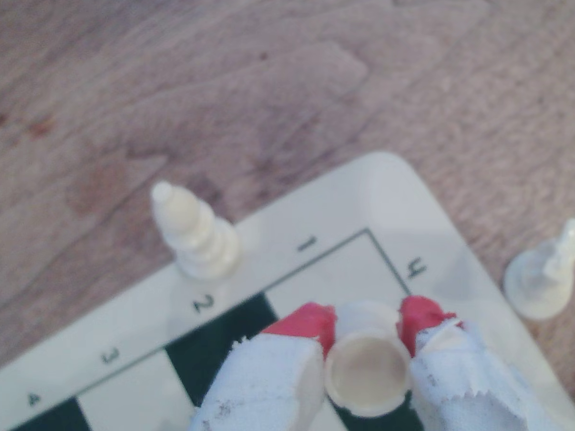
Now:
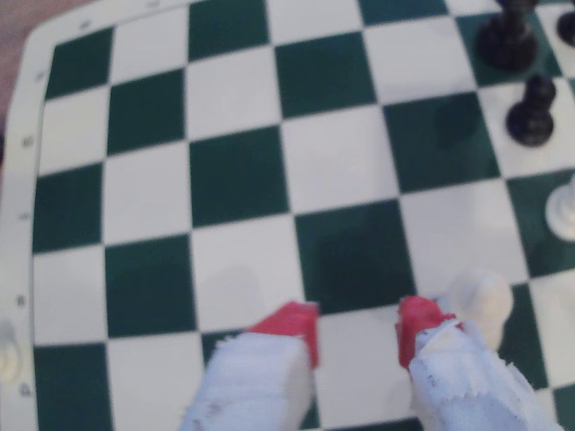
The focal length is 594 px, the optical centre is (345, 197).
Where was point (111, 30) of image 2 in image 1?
out of view
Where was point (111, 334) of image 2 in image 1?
out of view
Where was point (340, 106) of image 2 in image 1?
out of view
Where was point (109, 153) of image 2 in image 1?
out of view
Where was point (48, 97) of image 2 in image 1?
out of view
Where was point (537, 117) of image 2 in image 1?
out of view
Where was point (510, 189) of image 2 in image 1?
out of view
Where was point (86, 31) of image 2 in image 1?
out of view
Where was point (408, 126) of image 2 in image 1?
out of view
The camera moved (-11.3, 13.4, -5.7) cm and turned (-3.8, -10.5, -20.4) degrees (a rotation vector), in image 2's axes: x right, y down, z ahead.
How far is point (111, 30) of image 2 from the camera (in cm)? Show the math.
In image 1: out of view, so can't triangulate
Depth ≈ 24.8 cm
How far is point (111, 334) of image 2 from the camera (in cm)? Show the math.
In image 1: out of view, so can't triangulate
Depth ≈ 19.1 cm
